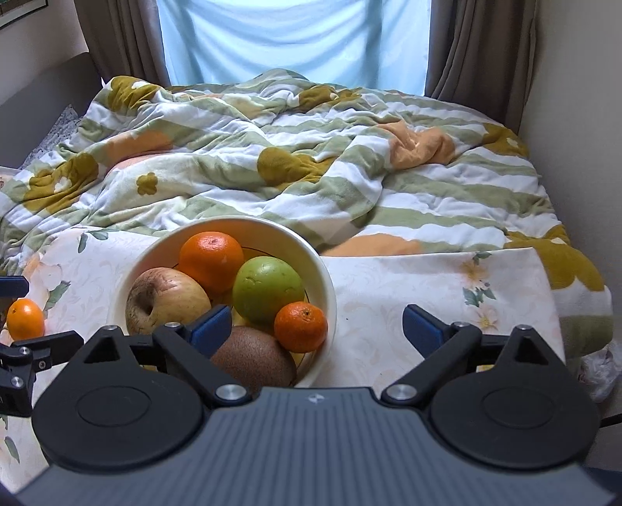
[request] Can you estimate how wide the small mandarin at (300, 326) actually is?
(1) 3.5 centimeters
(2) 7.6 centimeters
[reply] (1)
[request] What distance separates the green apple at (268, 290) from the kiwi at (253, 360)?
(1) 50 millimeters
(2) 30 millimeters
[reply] (1)
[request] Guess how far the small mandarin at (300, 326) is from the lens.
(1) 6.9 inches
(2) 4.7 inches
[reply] (1)
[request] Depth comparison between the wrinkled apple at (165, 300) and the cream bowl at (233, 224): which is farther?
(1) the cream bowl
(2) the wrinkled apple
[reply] (1)
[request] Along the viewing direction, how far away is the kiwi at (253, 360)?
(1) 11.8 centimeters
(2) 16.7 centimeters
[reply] (2)
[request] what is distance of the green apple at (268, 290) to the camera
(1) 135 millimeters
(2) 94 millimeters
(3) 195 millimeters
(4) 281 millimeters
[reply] (3)
